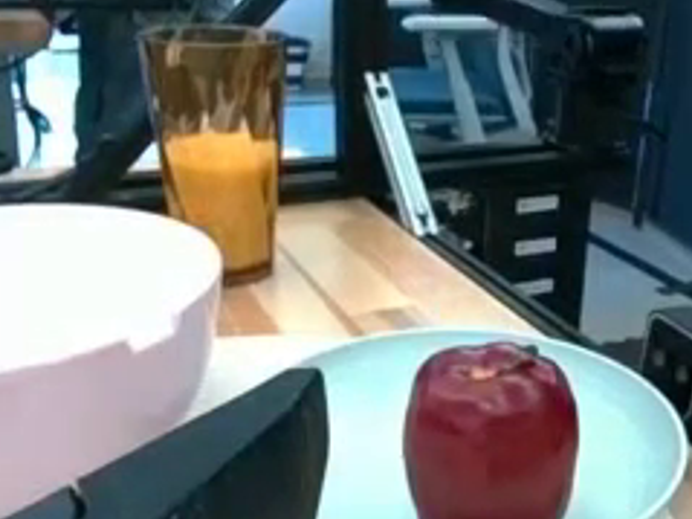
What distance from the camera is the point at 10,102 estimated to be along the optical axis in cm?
252.8

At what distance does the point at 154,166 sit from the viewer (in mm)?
781

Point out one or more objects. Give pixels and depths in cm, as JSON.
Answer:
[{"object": "plates", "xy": [606, 476], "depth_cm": 40.4}]

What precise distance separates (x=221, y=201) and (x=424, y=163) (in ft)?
0.987

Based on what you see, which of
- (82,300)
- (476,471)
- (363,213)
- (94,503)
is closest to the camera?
(94,503)

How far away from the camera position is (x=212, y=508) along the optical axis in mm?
82

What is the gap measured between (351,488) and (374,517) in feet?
0.078

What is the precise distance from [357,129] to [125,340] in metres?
0.496

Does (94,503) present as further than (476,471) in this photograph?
No

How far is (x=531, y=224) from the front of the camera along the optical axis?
0.922m

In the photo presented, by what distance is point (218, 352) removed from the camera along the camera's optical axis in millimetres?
560

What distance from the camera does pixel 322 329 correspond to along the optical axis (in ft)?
1.938

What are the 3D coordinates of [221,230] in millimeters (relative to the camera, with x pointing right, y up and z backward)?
(-77, 19, -642)

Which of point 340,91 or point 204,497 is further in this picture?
point 340,91

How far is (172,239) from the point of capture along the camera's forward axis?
468 mm

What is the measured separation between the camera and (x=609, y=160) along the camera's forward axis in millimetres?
931

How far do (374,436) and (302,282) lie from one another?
0.219 meters

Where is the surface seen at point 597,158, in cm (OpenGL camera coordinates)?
(25.5, 10.3, -92.2)
